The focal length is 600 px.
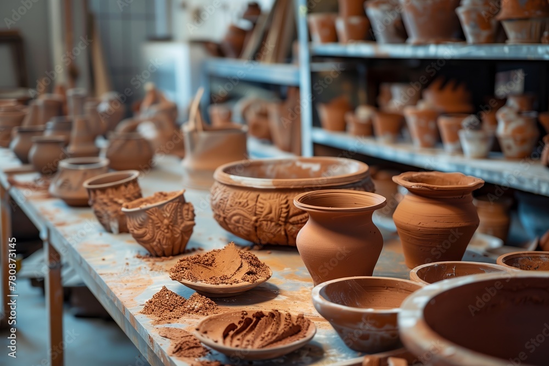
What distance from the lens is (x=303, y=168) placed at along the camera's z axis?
8.39ft

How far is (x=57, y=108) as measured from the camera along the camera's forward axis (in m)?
4.66

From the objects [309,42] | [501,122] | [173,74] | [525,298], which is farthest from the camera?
[173,74]

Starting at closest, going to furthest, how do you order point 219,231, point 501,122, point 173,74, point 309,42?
point 219,231
point 501,122
point 309,42
point 173,74

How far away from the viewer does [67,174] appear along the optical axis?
2.95 metres

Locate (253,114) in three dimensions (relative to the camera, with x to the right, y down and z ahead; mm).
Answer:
(-177, -570, 5047)

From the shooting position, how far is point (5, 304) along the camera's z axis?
3900 mm

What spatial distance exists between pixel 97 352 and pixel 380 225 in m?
1.91

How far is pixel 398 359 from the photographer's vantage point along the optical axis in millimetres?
1198

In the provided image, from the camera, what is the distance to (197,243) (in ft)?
7.70

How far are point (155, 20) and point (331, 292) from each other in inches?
291

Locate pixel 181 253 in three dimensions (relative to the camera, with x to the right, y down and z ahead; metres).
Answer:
(-0.34, 0.26, 2.20)

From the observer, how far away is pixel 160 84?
24.7 ft

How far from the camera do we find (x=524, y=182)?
2699 mm

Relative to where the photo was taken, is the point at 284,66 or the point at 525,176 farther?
the point at 284,66

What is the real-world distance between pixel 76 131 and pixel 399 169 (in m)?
2.27

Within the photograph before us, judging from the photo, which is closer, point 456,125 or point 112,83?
point 456,125

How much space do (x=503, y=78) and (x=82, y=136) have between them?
2.67 metres

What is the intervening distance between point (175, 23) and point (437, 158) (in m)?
5.62

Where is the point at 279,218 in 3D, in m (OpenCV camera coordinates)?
(0.02, 0.12, 2.10)

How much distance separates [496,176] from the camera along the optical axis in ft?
9.47

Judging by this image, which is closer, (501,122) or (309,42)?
(501,122)

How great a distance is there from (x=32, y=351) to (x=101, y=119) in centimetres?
161
